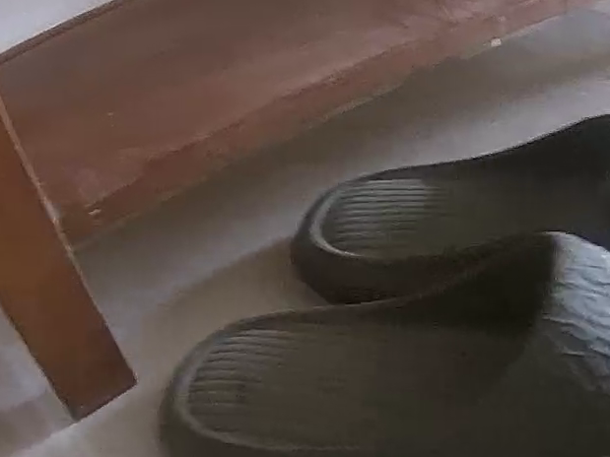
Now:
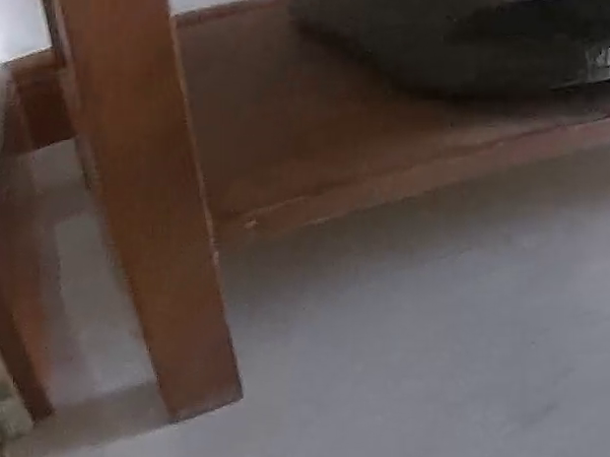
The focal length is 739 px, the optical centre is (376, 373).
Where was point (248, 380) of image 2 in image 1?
[138, 365]
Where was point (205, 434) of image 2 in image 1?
[105, 425]
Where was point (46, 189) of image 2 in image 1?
out of view
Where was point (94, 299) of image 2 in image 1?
out of view
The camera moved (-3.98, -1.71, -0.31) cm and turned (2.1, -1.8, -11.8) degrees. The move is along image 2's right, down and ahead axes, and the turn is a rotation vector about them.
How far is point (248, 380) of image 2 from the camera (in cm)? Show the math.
Same point in image 1: (138, 365)
Lens distortion: too large to triangulate
Depth by eye ≈ 35.0 cm
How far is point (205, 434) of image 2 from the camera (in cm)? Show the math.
Same point in image 1: (105, 425)
Lens distortion: too large to triangulate
Depth by eye ≈ 32.5 cm
